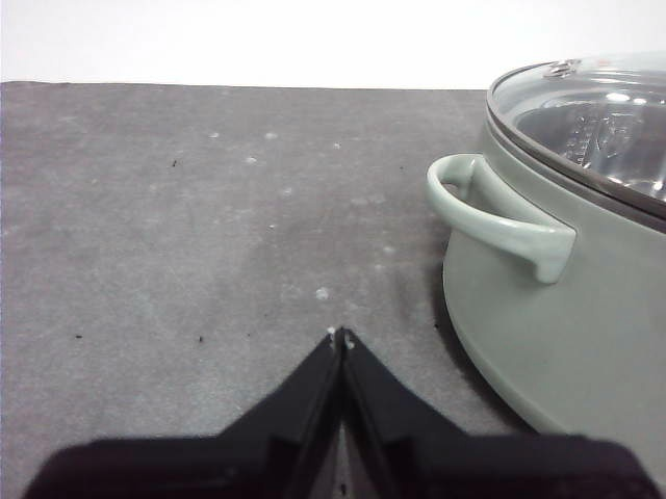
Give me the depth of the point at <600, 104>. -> 307 mm
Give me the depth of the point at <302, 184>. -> 459 mm
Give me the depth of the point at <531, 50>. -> 723 mm
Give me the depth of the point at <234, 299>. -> 317 mm
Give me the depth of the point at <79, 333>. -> 287 mm
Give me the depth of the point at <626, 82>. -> 306 mm
